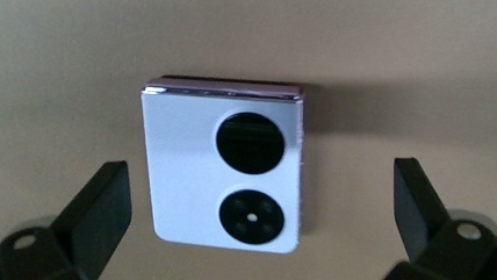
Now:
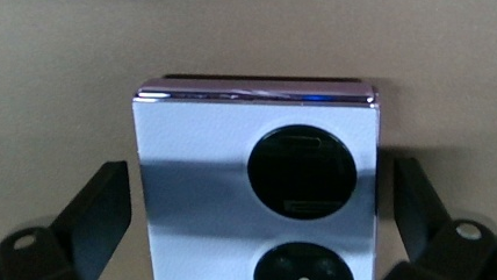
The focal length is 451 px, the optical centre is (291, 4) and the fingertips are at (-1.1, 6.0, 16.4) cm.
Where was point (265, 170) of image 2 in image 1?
[226, 140]
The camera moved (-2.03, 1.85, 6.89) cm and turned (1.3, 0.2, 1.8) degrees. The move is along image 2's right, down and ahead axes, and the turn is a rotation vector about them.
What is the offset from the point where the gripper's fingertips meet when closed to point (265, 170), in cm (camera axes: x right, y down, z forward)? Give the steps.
In image 1: (226, 140)
Lens distortion: small
Without the rotation = (226, 140) rotated by (-1.3, -0.2, -1.8) degrees = (228, 153)
Disparity in x = 228 - 265 = -37 px
Pixels from centre = 228 - 291 = -63 px
Depth = (focal length · move right - pixels from centre · move ahead) / disparity = (451 · (-2.03) - (-63) · 6.89) / (-37) = (-915.53 - (-434.07)) / (-37) = -481.46 / (-37) = 13.0 cm
Right of the camera = (x - centre x) · depth / focal length = (265 - 291) · 13.0 / 451 = -0.7 cm
Down from the camera = (y - centre y) · depth / focal length = (170 - 4) · 13.0 / 451 = 4.8 cm
From the fingertips = (right, down, depth) - fingertips = (-0.7, 4.8, 13.0) - (-1.1, 6.0, 16.4) = (0.4, -1.2, -3.4) cm
Is that point where the fingertips would close? maybe
